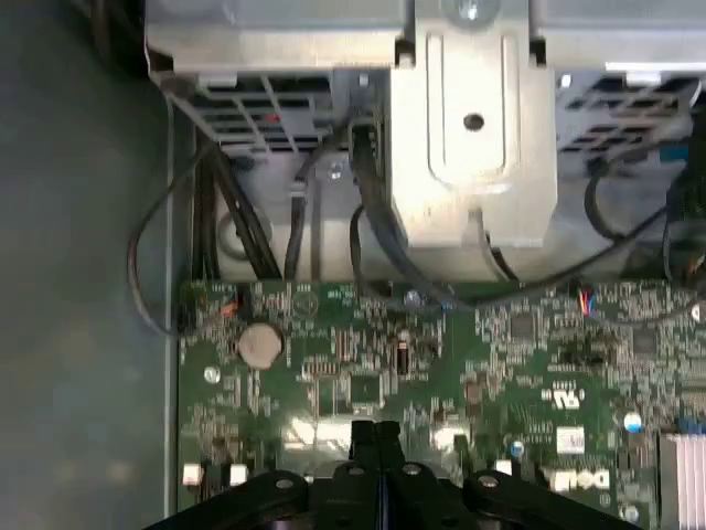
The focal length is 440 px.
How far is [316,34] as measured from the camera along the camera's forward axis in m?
0.130

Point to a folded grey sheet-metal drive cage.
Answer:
(469, 133)

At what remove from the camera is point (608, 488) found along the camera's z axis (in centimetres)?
20.3

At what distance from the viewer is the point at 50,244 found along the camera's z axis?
122 mm

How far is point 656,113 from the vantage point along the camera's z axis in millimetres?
164

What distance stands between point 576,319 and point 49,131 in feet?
0.717

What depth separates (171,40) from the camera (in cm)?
13.1

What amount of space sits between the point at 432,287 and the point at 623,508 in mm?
148

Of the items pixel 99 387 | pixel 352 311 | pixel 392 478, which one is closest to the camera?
pixel 392 478

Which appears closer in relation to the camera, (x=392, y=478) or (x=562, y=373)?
(x=392, y=478)

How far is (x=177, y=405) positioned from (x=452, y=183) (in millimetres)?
165

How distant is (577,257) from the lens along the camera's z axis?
219mm

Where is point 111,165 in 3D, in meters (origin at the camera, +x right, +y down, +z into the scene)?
(-0.085, -0.038, 0.155)

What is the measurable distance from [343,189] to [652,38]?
136mm

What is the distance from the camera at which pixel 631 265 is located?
0.710ft

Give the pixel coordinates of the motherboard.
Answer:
(496, 353)

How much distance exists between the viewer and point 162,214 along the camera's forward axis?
0.641 feet

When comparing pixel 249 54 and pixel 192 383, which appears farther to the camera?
pixel 192 383

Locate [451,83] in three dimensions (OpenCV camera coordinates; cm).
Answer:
(3.0, -5.4, 12.7)
